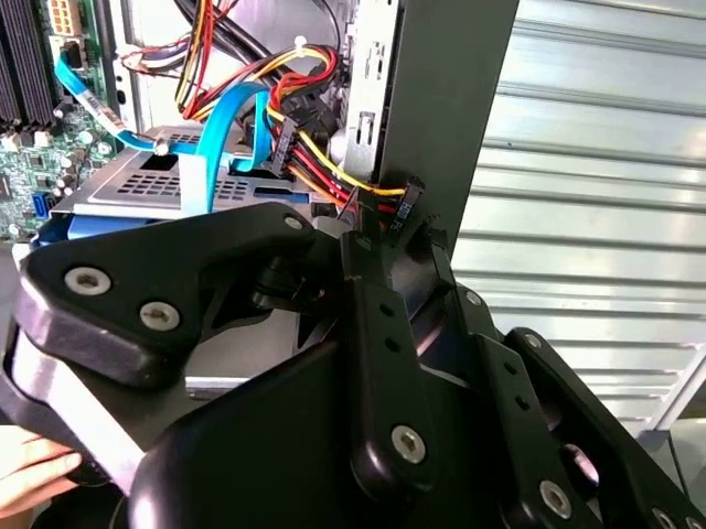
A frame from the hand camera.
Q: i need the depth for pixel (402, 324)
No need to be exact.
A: 0.09 m
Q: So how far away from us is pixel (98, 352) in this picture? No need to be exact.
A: 0.06 m
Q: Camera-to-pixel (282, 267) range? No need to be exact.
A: 0.11 m
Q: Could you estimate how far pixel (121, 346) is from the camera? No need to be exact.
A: 0.06 m
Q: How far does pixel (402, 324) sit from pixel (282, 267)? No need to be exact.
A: 0.04 m
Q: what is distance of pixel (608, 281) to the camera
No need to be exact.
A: 0.42 m
